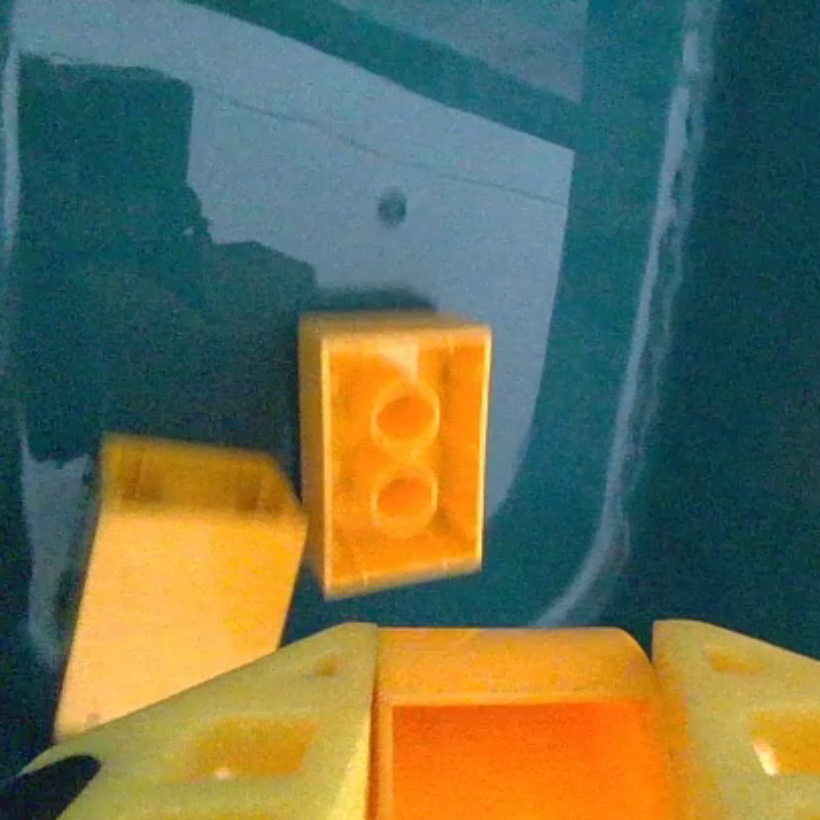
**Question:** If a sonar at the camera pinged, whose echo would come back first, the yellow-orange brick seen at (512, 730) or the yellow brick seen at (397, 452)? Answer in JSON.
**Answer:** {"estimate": "the yellow-orange brick"}

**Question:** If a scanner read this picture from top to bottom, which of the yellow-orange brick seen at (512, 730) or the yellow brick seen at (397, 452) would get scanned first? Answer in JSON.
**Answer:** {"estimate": "the yellow brick"}

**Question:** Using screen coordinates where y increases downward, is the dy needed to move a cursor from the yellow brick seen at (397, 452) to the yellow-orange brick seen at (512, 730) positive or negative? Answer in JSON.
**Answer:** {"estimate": "positive"}

